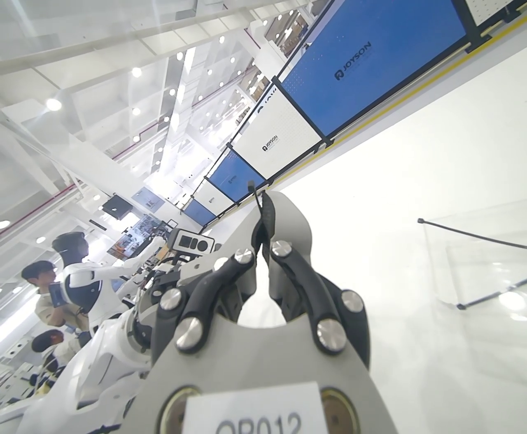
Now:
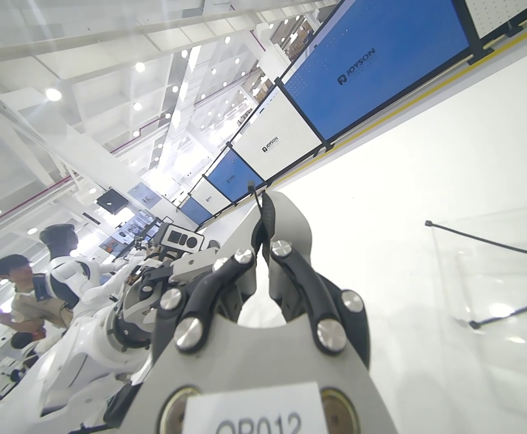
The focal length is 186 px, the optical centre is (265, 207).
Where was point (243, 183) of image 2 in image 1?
[244, 183]
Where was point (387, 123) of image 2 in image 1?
[386, 116]
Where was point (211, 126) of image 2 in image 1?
[210, 127]
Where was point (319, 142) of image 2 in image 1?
[319, 138]
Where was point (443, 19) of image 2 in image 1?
[438, 9]
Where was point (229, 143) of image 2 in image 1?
[230, 143]
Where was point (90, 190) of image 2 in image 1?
[95, 197]
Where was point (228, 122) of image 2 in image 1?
[226, 122]
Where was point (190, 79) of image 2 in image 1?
[187, 81]
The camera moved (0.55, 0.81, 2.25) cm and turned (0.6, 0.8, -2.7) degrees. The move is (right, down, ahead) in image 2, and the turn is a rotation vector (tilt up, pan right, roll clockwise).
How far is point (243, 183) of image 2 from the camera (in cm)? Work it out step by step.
In image 1: (244, 183)
Lens distortion: small
Without the rotation = (244, 183) rotated by (-0.6, -0.8, 2.7) degrees = (243, 184)
Parallax in y = 184 - 183 = 1 px, too small to triangulate
Depth by eye ≈ 360.1 cm
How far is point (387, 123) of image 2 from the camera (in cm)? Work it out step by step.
In image 1: (386, 116)
Lens distortion: small
Without the rotation = (386, 116) rotated by (-0.6, -0.8, 2.7) degrees = (386, 125)
Parallax in y = 125 - 123 = 2 px, too small to triangulate
Depth by eye ≈ 180.3 cm
